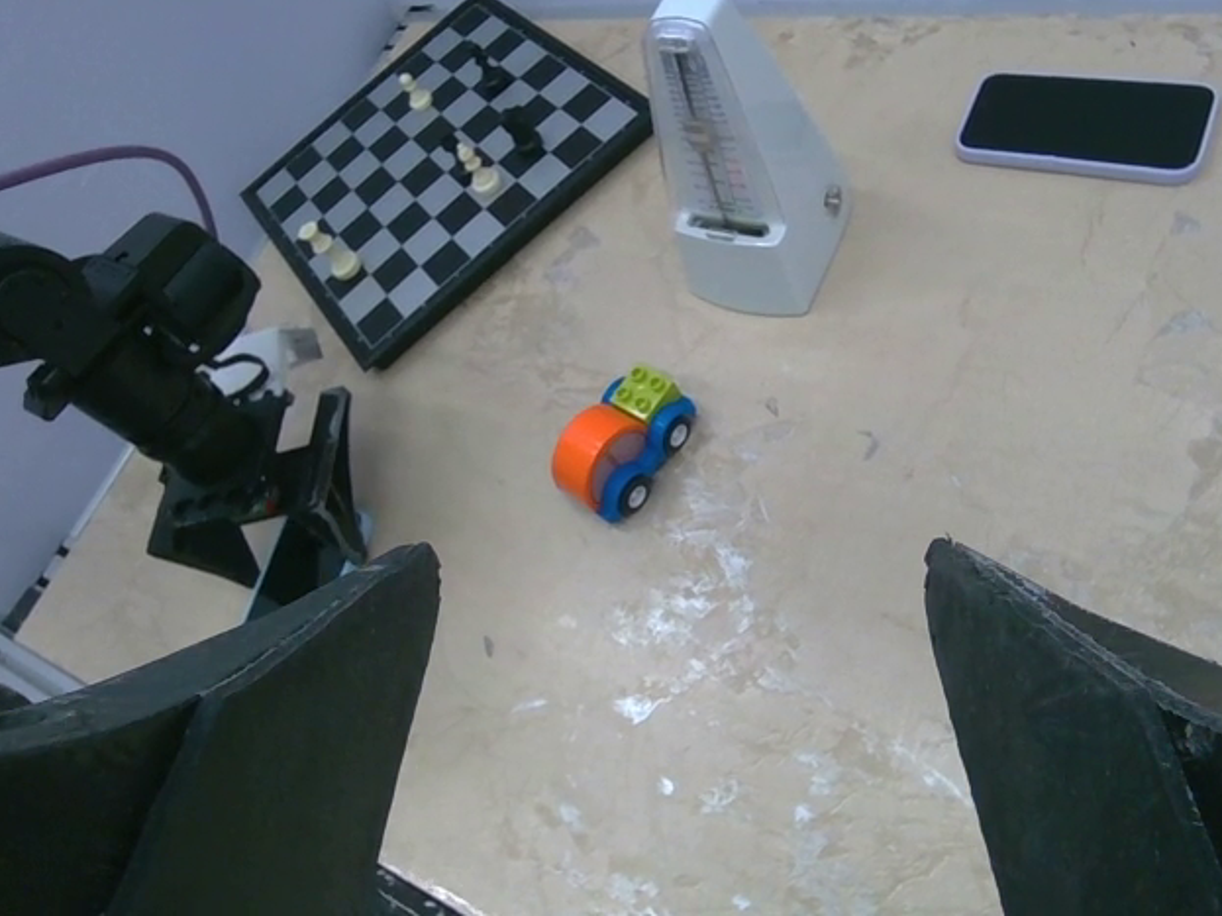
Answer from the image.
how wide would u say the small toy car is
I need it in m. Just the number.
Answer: 0.060
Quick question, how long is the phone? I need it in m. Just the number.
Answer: 0.148
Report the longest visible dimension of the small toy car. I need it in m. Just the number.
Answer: 0.095
